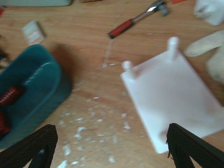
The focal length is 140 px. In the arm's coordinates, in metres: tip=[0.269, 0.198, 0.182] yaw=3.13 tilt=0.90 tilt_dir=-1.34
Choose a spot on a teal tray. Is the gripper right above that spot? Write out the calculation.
Teal tray: pixel (32, 94)
Going straight down, the gripper lands at: (141, 135)
Gap right in the image ≈ -0.279 m
Gap up in the image ≈ 0.103 m
Image right, in the arm's axes = (cos(yaw), sin(yaw)) = (cos(3.13), sin(3.13)) = (-1.000, 0.012)
Image up, in the arm's axes = (-sin(yaw), cos(yaw)) = (-0.012, -1.000)
Move = gap right × image right + gap up × image up = -0.279 × (-1.000, 0.012) + 0.103 × (-0.012, -1.000) = (0.278, -0.106) m
Goal = tip + move = (0.269, 0.198) + (0.278, -0.106) = (0.547, 0.092) m
Length of the move = √(0.278² + (-0.106)²) = 0.298 m
Lined up (within 0.02 m)? 0.298 ≥ 0.02, so no
